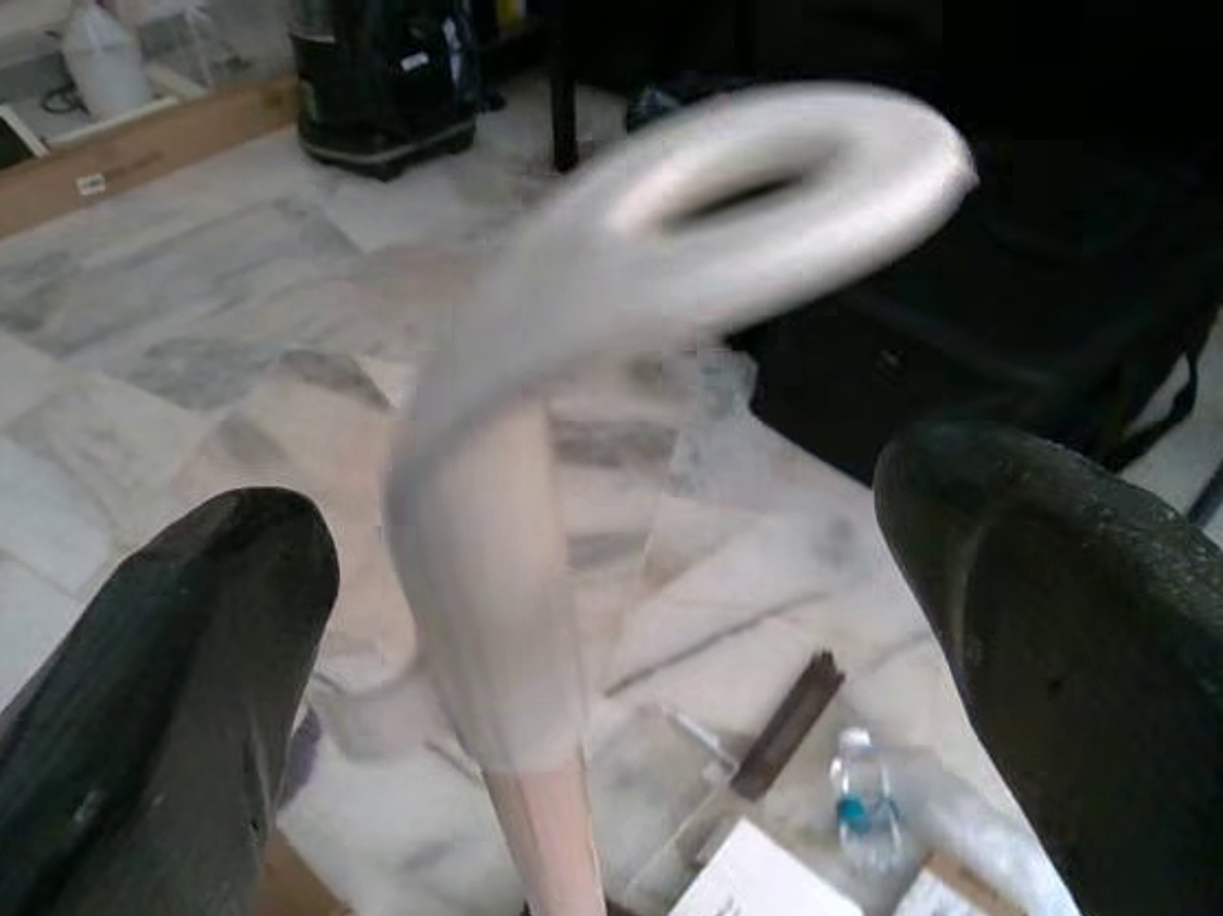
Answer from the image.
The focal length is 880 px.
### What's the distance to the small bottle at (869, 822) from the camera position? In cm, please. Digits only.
74.4

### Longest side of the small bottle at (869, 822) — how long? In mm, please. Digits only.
124

